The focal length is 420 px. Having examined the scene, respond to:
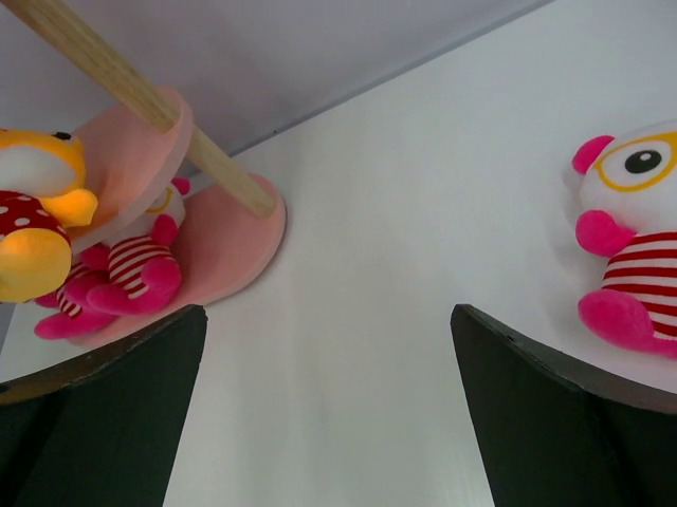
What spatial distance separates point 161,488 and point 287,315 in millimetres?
356

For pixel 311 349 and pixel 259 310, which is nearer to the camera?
pixel 311 349

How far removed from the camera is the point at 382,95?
21.95 inches

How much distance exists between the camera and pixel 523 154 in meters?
0.425

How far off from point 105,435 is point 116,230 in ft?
1.088

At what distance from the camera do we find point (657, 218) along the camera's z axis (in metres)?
0.280

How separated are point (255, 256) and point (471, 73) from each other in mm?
345

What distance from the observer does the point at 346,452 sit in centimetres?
37.2

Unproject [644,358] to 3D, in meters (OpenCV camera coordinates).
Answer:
(0.228, 0.076, 0.305)

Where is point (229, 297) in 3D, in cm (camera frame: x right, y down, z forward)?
(-13.7, 5.1, 52.1)

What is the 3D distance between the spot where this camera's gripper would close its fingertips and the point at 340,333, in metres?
0.285

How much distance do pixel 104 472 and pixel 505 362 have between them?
9.4 cm

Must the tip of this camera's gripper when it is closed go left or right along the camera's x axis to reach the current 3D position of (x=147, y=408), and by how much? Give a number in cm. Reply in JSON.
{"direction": "left", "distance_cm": 4.4}

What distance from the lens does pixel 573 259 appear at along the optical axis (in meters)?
0.358

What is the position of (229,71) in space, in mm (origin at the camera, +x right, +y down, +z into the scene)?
(-148, -252, 559)

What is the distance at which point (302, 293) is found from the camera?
473mm

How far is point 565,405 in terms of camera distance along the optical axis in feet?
0.255

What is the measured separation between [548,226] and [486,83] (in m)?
0.207

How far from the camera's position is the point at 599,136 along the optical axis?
1.176ft

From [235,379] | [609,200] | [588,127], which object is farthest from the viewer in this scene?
[235,379]

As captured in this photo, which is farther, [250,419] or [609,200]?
[250,419]

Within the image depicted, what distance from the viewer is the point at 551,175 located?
0.400 metres

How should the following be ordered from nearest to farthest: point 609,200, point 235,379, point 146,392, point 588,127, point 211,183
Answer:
1. point 146,392
2. point 609,200
3. point 588,127
4. point 235,379
5. point 211,183

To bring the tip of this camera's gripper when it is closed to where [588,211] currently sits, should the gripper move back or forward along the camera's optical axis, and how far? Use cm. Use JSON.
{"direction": "forward", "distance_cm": 15.3}

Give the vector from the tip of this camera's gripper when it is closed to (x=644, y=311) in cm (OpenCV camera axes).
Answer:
(20.2, 1.5, 11.6)

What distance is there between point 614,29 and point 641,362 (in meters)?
0.360
